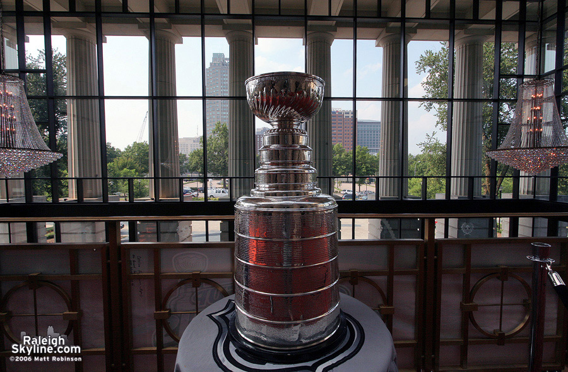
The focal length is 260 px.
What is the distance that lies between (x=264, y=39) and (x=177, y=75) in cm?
272

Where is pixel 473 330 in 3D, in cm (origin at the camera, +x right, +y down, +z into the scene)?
(134, 102, 183)

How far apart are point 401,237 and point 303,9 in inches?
286

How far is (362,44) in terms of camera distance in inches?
302

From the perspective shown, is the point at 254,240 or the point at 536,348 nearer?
the point at 254,240

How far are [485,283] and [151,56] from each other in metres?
8.81

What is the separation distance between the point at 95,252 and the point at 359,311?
67.0 inches

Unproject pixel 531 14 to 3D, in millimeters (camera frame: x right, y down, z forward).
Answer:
(7248, -5017, 7613)

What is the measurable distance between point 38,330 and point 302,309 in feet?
6.24

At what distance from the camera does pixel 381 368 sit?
2.95 ft

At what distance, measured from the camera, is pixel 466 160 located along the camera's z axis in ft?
25.7

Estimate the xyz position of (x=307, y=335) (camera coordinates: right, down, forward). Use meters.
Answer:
(0.09, 0.58, 1.00)

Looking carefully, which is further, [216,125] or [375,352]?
[216,125]

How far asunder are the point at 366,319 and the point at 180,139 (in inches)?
296

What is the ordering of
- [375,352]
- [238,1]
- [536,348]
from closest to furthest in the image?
1. [375,352]
2. [536,348]
3. [238,1]

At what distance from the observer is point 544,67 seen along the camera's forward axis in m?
7.73

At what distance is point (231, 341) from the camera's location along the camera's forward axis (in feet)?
3.46

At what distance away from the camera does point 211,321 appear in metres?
1.21

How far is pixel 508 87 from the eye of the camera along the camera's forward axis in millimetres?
7723

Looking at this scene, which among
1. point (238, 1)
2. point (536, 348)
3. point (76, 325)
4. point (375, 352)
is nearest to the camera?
point (375, 352)

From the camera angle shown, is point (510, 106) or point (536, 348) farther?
point (510, 106)

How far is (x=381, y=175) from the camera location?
7875 millimetres

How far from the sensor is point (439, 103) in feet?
25.7
